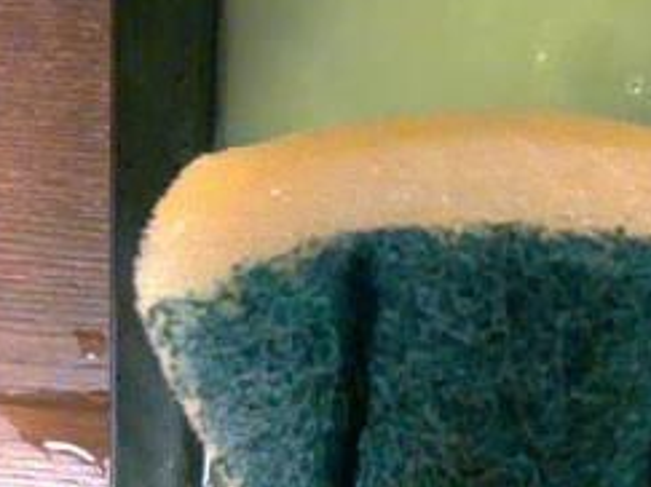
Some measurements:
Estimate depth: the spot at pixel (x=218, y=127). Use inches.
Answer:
8.5 inches.
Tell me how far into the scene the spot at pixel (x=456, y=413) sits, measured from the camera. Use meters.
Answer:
0.068 meters.
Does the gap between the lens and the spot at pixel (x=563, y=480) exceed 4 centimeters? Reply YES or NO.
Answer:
YES.
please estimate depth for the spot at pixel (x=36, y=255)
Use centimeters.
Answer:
23.8 centimeters.
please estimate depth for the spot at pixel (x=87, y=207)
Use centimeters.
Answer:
23.2 centimeters.
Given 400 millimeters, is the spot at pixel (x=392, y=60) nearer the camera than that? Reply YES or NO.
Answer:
YES.
